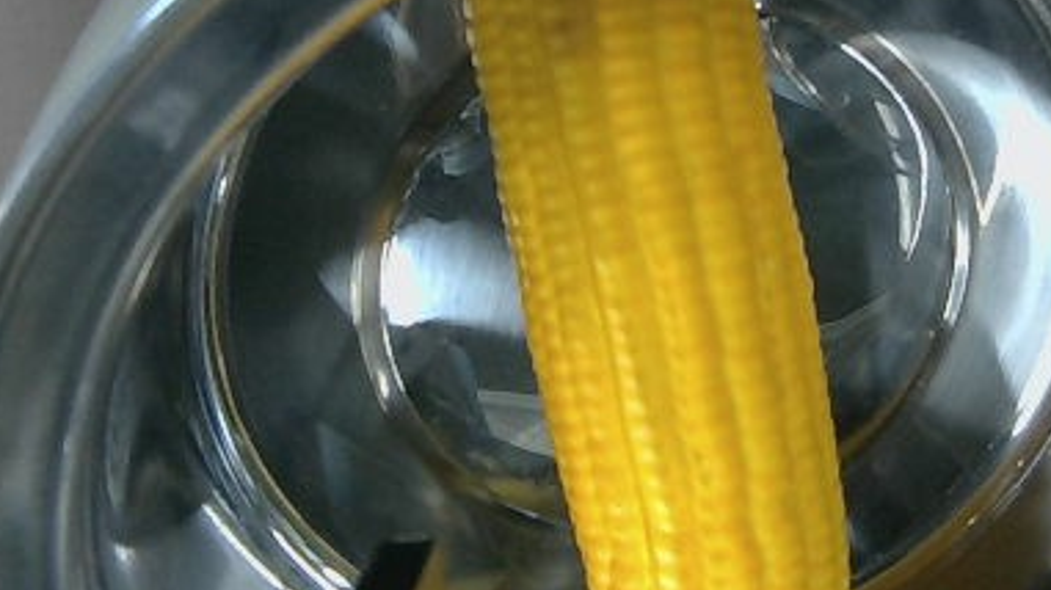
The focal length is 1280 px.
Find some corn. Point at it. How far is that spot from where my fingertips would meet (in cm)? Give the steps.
Where the fingertips would meet: at (792, 572), depth: about 16.0 cm
Corn: at (616, 39), depth: about 19.4 cm
Forward = object depth - fingertip depth = 19.4 - 16.0 = 3.4 cm
Right of the fingertips: about -2.4 cm
Down from the fingertips: about -6.9 cm
Total distance = sqrt(forward^2 + right^2 + down^2) = sqrt(3.4^2 + (-2.4)^2 + (-6.9)^2) = 8.1 cm
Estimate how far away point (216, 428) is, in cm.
24.8
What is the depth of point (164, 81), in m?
0.146
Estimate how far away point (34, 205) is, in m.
0.146
